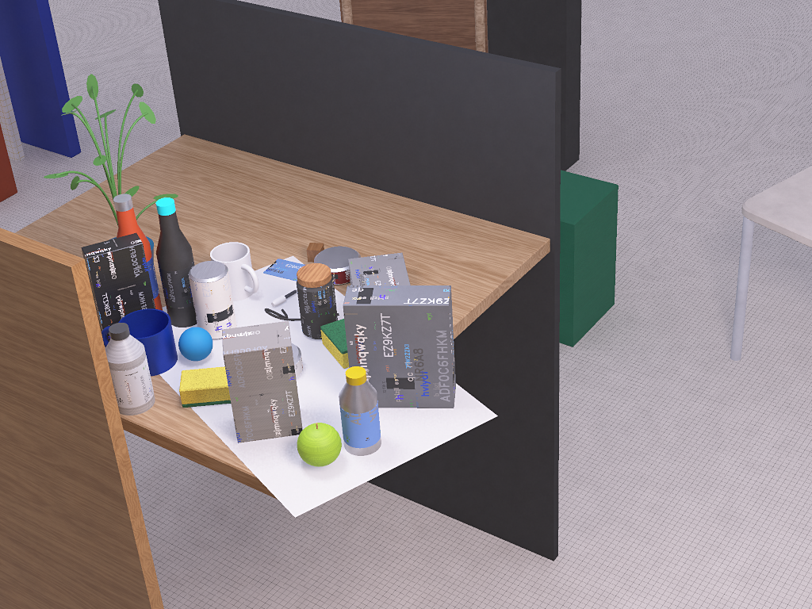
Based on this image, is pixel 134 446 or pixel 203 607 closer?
pixel 203 607

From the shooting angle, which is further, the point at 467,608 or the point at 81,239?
the point at 467,608

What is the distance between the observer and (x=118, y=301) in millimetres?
2199

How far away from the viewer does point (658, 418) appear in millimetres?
3298

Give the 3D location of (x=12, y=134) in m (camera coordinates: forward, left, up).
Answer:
(4.645, 1.383, 0.598)

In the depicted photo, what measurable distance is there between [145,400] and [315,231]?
1.928 feet

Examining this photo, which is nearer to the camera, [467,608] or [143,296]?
[143,296]

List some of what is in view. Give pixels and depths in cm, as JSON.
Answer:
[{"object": "box", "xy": [403, 342], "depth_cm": 198.9}, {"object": "bottle", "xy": [359, 414], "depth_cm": 192.5}]

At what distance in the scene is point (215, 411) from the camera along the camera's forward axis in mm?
2081

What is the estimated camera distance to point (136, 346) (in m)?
2.044

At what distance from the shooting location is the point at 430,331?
6.470 feet

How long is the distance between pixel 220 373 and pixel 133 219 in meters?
0.321

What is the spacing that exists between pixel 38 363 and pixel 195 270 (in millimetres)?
628

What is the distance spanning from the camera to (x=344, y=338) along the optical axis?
7.101ft

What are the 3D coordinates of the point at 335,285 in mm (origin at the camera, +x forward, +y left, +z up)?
(2367, 126, 33)

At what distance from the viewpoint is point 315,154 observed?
2.713 m

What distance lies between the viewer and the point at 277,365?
1.943 metres

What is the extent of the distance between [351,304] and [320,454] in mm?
226
